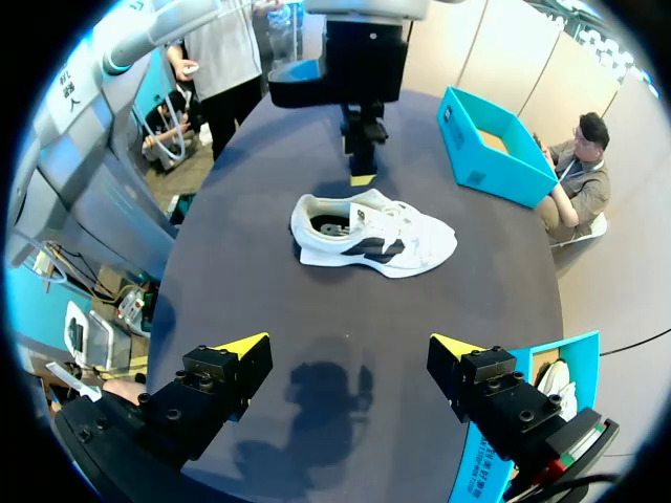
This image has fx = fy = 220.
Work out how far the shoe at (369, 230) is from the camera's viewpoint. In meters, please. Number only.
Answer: 0.302
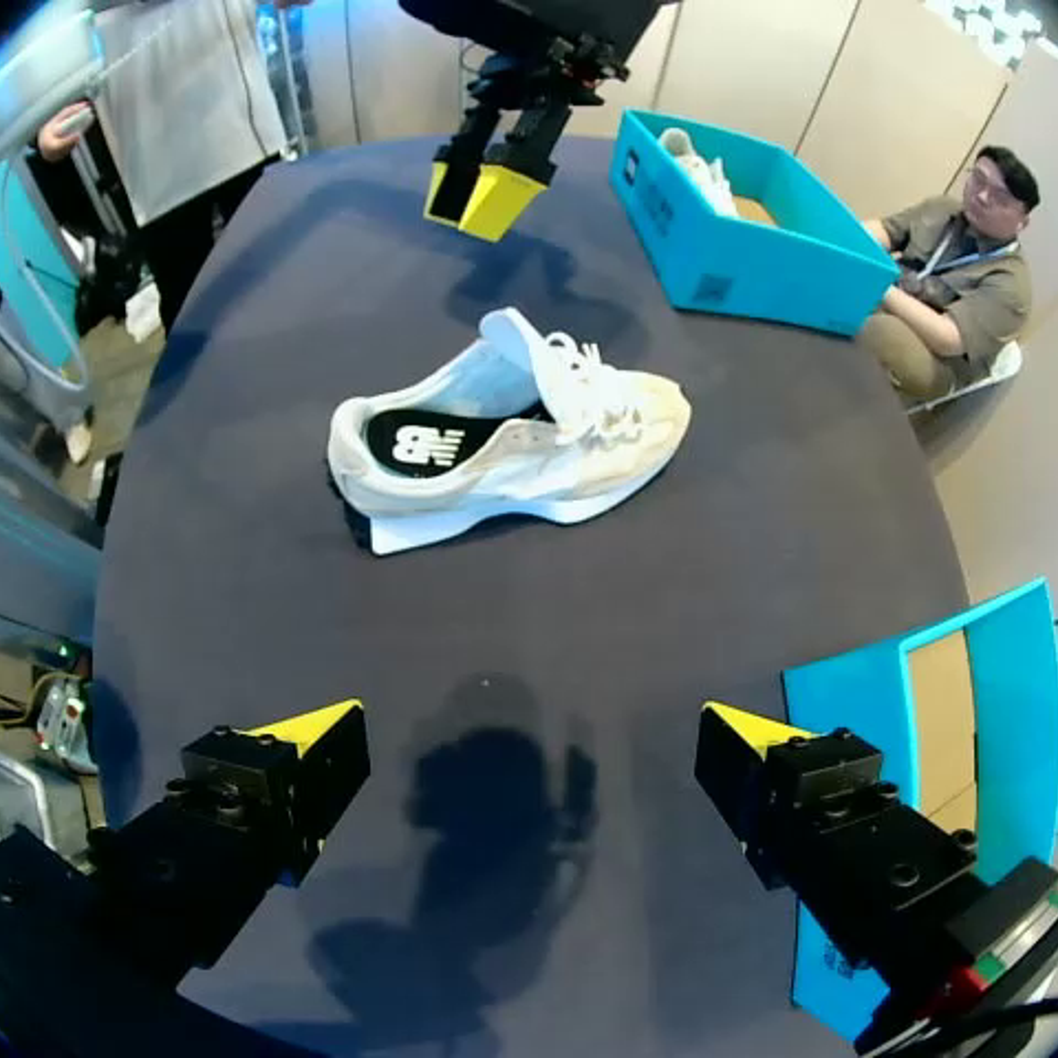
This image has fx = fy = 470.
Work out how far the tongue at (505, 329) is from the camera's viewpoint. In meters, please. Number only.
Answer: 0.262
